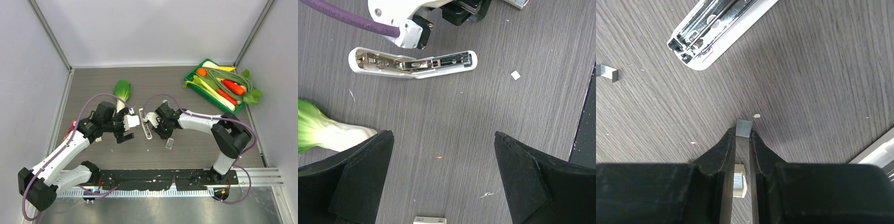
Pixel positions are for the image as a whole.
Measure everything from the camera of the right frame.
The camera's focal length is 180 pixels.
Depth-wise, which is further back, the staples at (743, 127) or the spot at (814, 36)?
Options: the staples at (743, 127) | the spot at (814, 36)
the staples at (743, 127)
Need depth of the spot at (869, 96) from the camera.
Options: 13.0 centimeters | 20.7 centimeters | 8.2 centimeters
13.0 centimeters
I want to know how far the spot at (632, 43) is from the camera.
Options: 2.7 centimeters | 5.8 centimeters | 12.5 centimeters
12.5 centimeters
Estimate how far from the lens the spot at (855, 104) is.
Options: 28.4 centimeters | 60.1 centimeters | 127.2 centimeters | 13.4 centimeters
13.4 centimeters
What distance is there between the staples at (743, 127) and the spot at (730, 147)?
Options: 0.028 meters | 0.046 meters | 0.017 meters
0.046 meters
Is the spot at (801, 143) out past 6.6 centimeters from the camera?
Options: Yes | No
Yes
